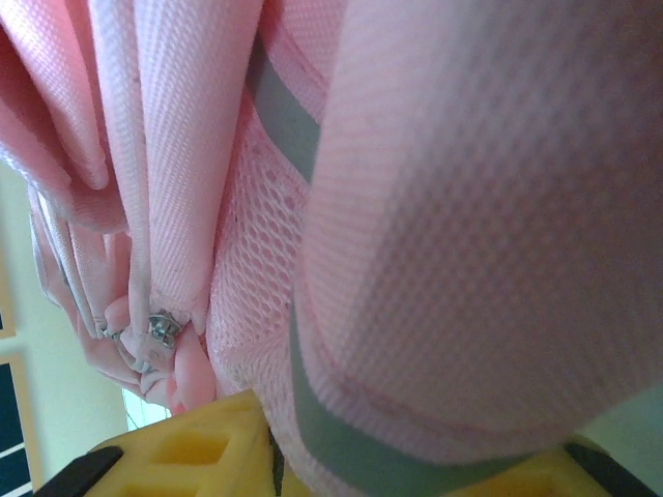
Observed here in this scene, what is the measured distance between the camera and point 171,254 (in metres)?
0.087

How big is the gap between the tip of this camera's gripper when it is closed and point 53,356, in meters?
0.554

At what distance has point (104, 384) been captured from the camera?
537mm

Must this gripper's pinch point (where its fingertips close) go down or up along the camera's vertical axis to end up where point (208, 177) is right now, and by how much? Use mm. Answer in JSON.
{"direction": "up", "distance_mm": 48}

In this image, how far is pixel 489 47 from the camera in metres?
0.037

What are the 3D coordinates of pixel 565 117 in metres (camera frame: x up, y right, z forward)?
(0.012, 0.021, 0.037)

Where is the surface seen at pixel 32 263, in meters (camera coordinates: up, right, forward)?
(-0.013, -0.366, 0.496)

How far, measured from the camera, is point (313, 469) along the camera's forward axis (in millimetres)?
55

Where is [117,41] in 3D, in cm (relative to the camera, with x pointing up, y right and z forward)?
(3.4, -3.5, 6.6)

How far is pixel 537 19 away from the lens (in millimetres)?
36

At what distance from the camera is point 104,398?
538 millimetres

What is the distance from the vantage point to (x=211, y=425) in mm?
70

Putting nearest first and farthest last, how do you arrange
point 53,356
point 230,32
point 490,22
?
point 490,22, point 230,32, point 53,356

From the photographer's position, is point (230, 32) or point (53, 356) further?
point (53, 356)

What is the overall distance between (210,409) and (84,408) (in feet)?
1.874

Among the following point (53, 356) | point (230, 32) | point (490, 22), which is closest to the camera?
point (490, 22)

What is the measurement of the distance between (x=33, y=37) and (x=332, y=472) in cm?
9.6

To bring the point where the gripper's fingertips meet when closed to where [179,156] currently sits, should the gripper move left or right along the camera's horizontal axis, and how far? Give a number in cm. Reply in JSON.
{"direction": "left", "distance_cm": 2.9}

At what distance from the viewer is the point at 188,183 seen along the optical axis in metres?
0.076

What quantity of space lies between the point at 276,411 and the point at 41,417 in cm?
60.0

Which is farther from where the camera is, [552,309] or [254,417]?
[254,417]

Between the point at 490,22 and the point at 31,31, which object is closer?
the point at 490,22

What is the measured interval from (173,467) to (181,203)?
1.80 inches

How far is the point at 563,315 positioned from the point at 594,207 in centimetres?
1.2

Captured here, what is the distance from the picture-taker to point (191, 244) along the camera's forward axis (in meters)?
0.085

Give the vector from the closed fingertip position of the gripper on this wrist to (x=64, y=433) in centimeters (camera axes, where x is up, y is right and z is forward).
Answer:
(-19.7, -34.4, 42.7)

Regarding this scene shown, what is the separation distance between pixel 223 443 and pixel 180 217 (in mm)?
43
